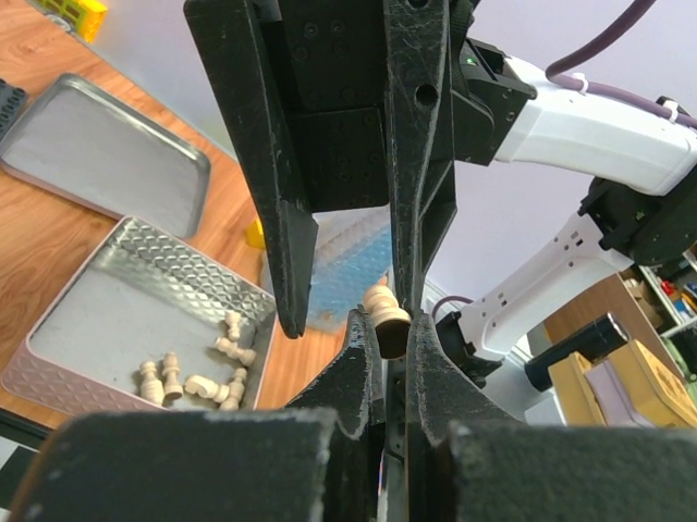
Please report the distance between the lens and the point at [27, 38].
593 millimetres

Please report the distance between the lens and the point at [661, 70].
653 millimetres

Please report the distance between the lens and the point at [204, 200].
605 millimetres

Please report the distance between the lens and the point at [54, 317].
405 millimetres

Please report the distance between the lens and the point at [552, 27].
629 millimetres

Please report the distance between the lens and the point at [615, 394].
723 millimetres

